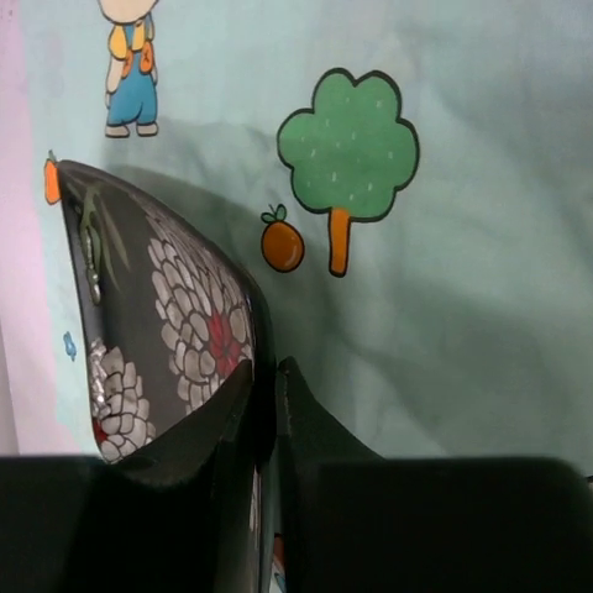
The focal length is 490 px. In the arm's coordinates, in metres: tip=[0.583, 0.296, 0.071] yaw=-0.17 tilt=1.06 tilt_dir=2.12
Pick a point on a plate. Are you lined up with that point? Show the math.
Plate: at (167, 334)
Going straight down, the gripper lands at: (333, 347)
Offset right in the image ≈ -0.088 m
Offset up in the image ≈ -0.007 m (as if seen from straight overhead; perspective puts the point's pixel above the landing spot)
Image right, in the arm's axes = (cos(yaw), sin(yaw)) = (cos(-0.17), sin(-0.17)) = (0.986, -0.169)
Image up, in the arm's axes = (-sin(yaw), cos(yaw)) = (0.169, 0.986)
Move = offset right × image right + offset up × image up = -0.088 × (0.986, -0.169) + (-0.007) × (0.169, 0.986) = (-0.088, 0.008) m
Target = tip + move = (0.583, 0.296) + (-0.088, 0.008) = (0.495, 0.304) m
Length of the move = √((-0.088)² + 0.008²) = 0.088 m
Lined up (within 0.02 m)? 0.088 ≥ 0.02, so no
